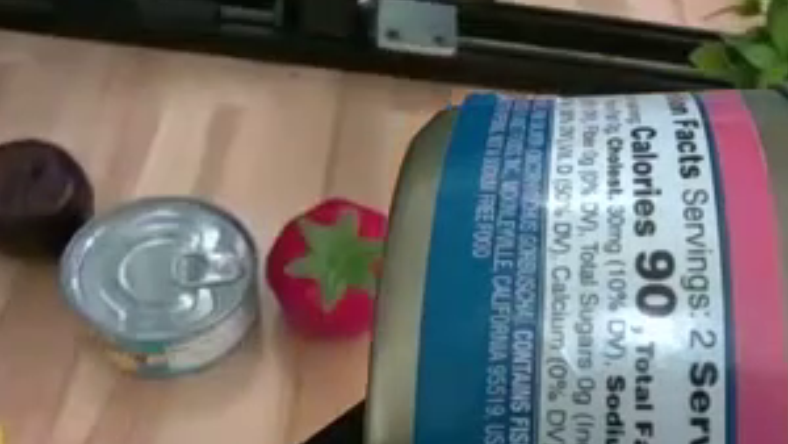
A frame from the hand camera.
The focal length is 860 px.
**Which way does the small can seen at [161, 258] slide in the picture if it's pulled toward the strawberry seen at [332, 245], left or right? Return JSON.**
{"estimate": "right"}

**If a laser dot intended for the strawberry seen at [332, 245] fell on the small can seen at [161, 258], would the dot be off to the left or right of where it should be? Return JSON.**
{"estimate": "left"}

